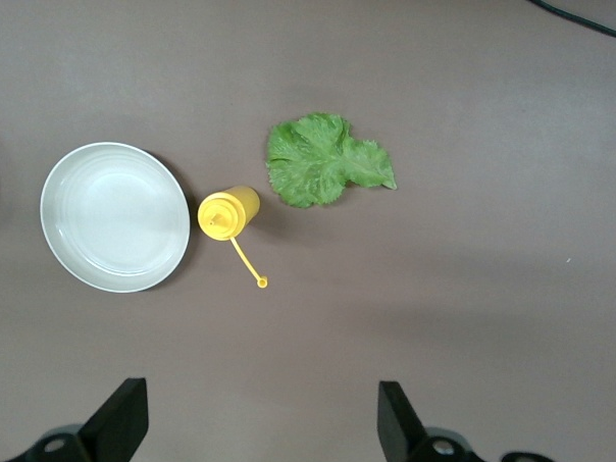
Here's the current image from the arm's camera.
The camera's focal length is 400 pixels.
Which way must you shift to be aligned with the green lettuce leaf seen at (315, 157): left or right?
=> Right.
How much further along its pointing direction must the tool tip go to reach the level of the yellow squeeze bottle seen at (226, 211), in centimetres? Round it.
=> About 22 centimetres.
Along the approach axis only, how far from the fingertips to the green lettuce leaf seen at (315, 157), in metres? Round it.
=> About 0.35 metres.
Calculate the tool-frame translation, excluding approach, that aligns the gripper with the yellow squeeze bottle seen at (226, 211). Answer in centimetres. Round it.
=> 5 centimetres to the left; 7 centimetres up.
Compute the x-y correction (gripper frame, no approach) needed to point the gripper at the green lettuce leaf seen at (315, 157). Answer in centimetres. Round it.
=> 4 centimetres to the right; 13 centimetres up.
